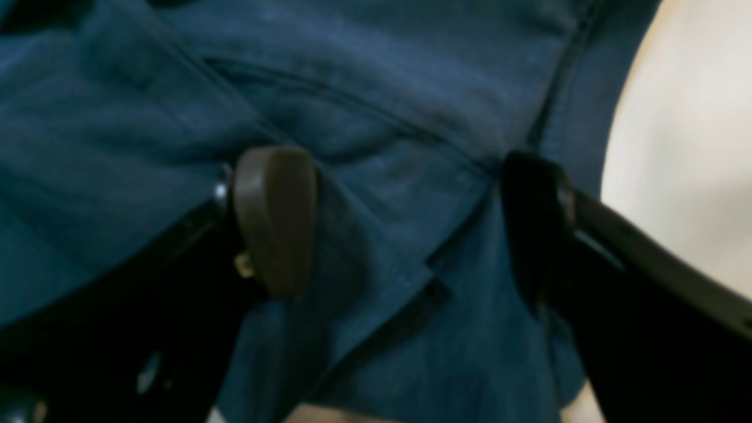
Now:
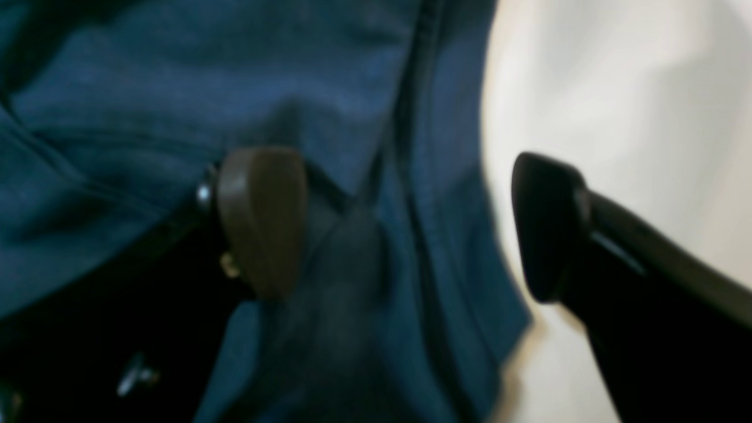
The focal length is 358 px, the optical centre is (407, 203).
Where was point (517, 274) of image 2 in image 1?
hidden
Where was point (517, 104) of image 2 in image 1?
[649, 118]
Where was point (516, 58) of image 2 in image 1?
[656, 75]
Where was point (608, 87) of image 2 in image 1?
[731, 118]
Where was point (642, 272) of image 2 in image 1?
on the gripper
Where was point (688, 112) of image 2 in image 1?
out of view
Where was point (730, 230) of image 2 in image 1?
out of view
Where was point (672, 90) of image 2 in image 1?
out of view
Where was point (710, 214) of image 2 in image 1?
out of view
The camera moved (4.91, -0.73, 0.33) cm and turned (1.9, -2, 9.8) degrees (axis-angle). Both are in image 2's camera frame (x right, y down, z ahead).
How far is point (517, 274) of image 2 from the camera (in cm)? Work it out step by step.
In image 1: hidden, so can't triangulate
Estimated depth ≈ 10.6 cm
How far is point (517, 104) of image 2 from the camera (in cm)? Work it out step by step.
In image 1: (649, 118)
Lens distortion: small
Corrected for the turn = (649, 118) rotated by (-1.9, 2, -9.8) degrees = (648, 87)
Parallax in x = 648 − 517 = 131 px
Pixels from centre = 648 − 407 = 241 px
Depth = (focal length × move right − pixels from centre × move ahead) / parallax = (358 × 4.91 − 241 × 0.33) / 131 = (1757.78 − 79.53) / 131 = 1678.25 / 131 = 12.8 cm
